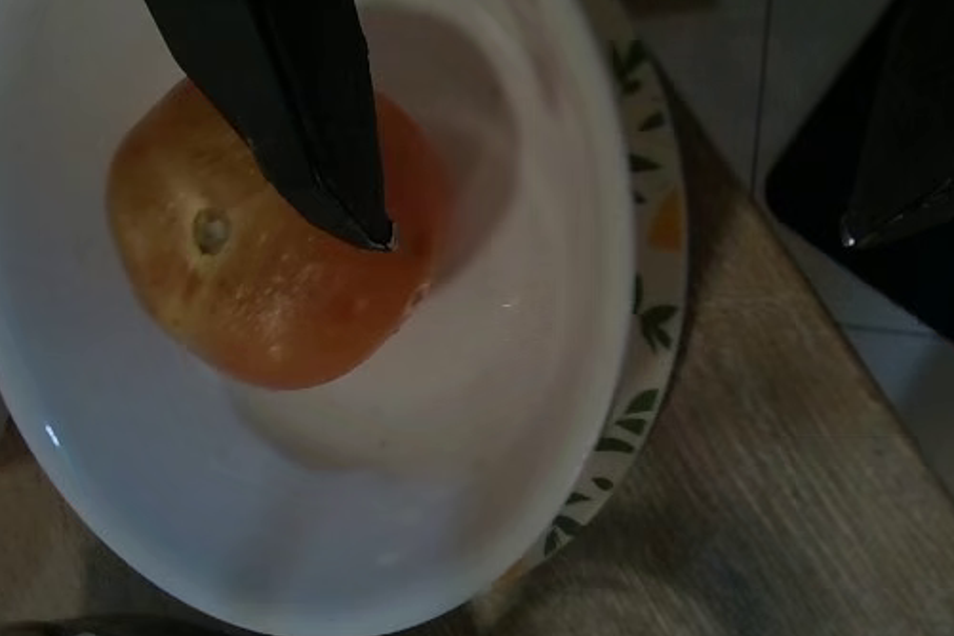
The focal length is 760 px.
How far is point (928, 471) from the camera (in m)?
0.160
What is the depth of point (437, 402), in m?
0.186
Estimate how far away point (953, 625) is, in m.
0.157
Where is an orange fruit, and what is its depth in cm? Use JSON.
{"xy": [258, 265], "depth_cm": 14.5}
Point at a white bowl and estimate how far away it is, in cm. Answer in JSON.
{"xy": [419, 507], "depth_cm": 17.3}
